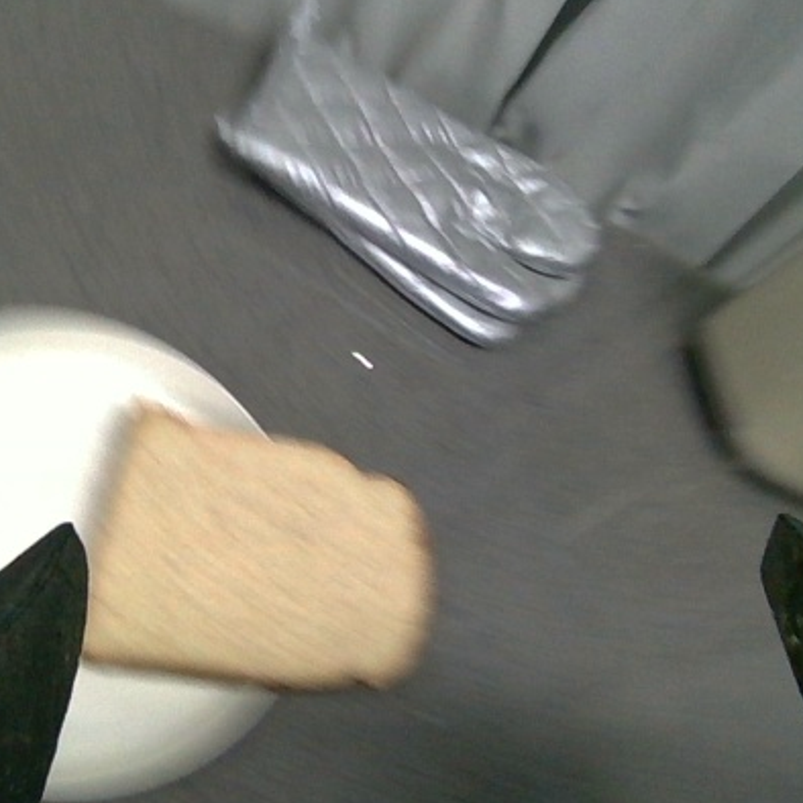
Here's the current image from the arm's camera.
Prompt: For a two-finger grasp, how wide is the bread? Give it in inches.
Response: 5.5

